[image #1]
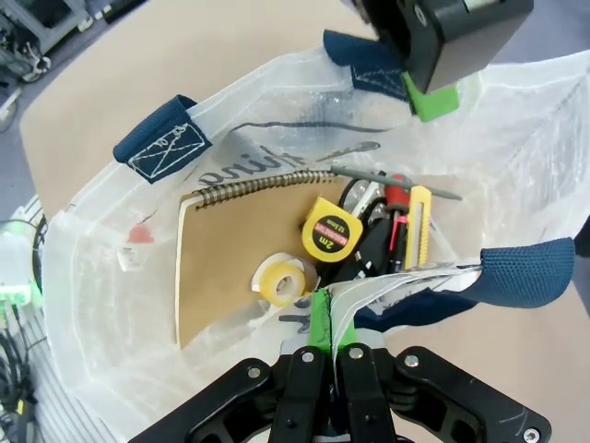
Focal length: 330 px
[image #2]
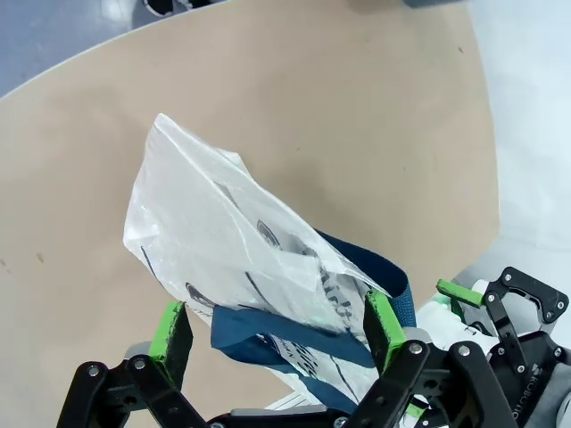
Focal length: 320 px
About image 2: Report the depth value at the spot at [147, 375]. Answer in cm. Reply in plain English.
The camera is 8.7 centimeters from the spot at [147, 375].
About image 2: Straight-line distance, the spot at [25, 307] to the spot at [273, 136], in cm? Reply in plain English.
My estimate is 39.5 centimeters.
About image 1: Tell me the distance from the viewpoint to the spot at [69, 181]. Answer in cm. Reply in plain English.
It's 44.6 centimeters away.
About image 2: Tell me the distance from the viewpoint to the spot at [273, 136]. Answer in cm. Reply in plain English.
39.1 centimeters from the camera.
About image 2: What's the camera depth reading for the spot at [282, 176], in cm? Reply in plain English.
Close to 41.0 centimeters.
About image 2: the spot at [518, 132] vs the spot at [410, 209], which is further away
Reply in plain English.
It would be the spot at [518, 132].
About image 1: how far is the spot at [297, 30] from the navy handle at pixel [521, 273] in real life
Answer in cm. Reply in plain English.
Approximately 48.4 centimeters.
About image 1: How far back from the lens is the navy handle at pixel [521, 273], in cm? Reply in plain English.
It's roughly 10.5 centimeters from the lens.
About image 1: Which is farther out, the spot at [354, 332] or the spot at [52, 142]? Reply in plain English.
Farther: the spot at [52, 142]
